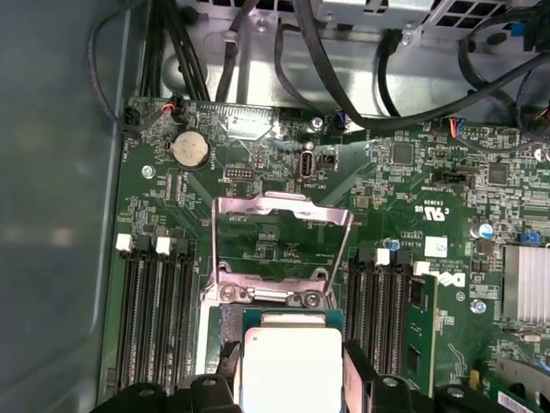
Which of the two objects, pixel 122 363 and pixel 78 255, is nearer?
pixel 78 255

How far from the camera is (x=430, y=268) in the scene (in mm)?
199

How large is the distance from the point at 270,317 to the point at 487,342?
0.135 meters

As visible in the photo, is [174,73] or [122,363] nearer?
[122,363]

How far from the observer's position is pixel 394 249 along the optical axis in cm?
18.9

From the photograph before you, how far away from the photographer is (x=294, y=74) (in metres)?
0.219

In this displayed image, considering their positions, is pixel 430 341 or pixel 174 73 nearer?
pixel 430 341

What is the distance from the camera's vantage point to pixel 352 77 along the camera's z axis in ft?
0.722

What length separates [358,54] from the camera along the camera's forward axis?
0.725ft

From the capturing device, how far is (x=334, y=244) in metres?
0.198

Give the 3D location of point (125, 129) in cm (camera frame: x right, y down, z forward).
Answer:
(-8.1, -4.1, 18.5)

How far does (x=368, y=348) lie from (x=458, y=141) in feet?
0.433

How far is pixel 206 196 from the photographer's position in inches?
7.76

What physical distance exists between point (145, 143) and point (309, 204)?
109mm

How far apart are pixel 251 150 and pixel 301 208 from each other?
0.066 meters

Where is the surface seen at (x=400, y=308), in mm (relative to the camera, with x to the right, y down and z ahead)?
(70, 57, 191)

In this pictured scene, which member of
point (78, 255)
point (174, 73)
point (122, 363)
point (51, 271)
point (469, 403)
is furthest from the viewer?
point (174, 73)

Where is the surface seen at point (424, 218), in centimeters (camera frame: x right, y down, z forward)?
(8.7, 0.7, 20.1)

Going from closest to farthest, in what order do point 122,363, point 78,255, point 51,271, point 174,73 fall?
point 51,271 → point 78,255 → point 122,363 → point 174,73

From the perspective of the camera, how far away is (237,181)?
0.198 meters

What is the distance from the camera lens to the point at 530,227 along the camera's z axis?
7.98 inches

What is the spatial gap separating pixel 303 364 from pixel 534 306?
0.138m

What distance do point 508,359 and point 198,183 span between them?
0.607 feet
